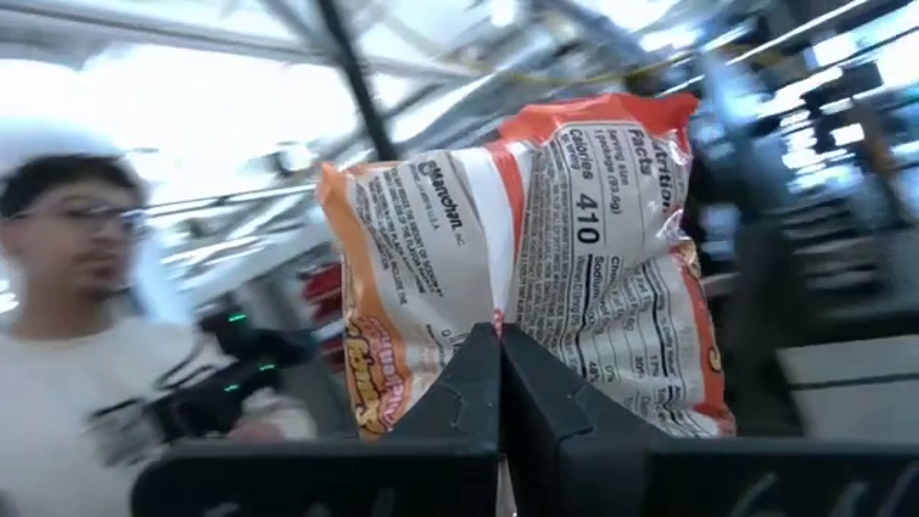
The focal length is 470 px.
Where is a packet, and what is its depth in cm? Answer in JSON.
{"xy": [514, 230], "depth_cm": 11.7}
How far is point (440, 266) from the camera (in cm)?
11.7
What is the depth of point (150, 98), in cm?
343.1
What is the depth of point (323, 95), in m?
4.253
